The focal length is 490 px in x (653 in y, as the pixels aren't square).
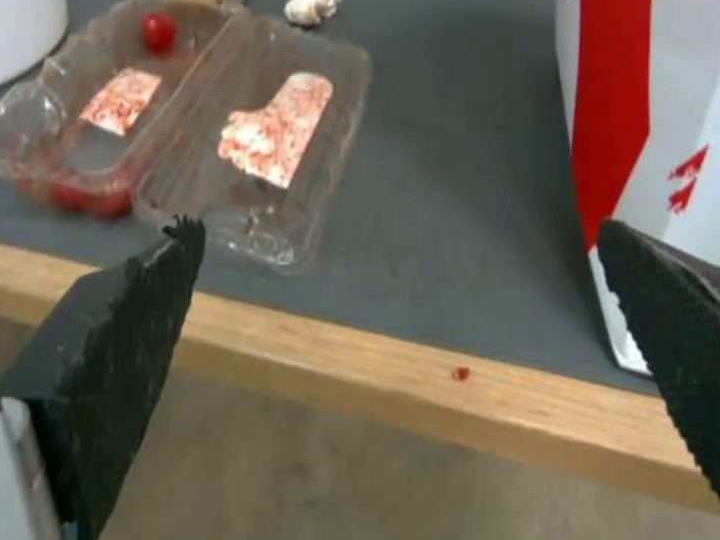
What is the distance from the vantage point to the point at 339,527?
39.38 inches

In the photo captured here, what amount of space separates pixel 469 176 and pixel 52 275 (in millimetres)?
256

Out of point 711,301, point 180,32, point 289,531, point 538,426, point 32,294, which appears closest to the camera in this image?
point 711,301

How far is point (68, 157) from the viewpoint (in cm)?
30.7

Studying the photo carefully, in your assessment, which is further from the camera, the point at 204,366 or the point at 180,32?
the point at 180,32

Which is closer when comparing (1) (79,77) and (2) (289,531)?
(1) (79,77)

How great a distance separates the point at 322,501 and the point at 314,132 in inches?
32.00

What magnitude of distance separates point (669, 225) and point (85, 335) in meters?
0.212

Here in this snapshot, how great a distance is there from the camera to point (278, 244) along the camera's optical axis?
283mm

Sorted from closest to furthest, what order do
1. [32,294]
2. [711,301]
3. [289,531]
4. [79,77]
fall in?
1. [711,301]
2. [32,294]
3. [79,77]
4. [289,531]

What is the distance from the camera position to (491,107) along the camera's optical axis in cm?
37.5

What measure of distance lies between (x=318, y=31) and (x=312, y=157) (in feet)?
0.539

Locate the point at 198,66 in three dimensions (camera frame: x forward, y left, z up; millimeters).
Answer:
(342, 113, 107)

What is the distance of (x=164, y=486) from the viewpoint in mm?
1034

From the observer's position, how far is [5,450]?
0.215ft

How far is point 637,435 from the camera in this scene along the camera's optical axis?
0.227m

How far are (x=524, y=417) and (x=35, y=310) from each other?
263mm

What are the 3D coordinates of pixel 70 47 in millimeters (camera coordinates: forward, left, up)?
(335, 199, 115)

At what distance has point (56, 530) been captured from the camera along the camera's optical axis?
0.073 metres

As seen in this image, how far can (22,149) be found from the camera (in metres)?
0.302

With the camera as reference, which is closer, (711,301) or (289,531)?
(711,301)

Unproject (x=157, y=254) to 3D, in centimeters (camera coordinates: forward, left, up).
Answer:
(10.4, 4.3, 0.2)

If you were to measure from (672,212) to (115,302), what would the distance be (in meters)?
0.205
